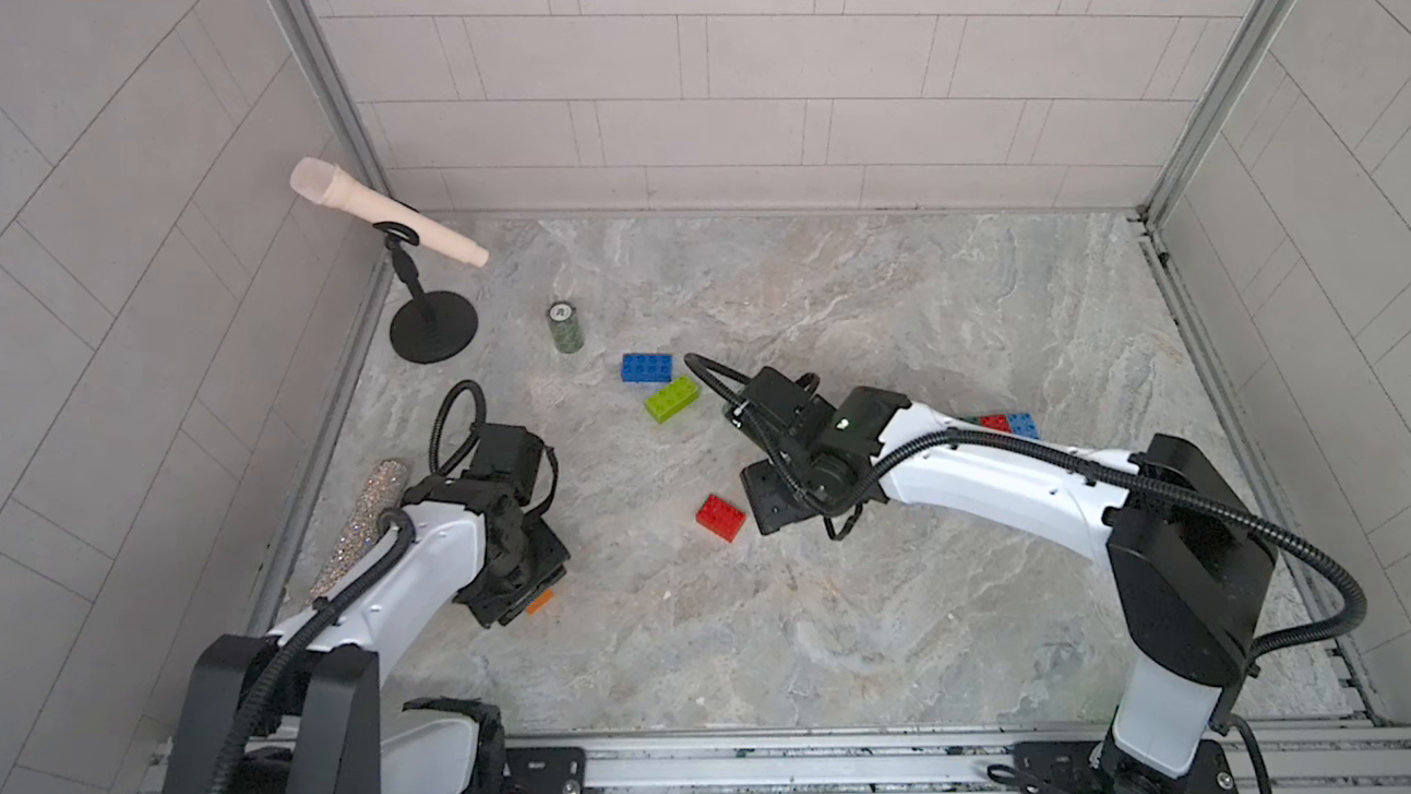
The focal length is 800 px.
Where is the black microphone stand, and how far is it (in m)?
(433, 328), 1.057 m
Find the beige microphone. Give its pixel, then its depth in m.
(324, 181), 0.843 m
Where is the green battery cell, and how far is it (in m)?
(563, 318), 1.011 m
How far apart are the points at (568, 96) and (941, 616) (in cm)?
78.7
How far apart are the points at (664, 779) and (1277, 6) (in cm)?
107.8
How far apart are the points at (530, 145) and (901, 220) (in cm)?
55.4
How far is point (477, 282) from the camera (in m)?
1.129
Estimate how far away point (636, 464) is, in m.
0.948
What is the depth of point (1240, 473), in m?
0.959
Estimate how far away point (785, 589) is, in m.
0.862
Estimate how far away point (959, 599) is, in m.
0.854
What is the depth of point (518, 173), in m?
1.199
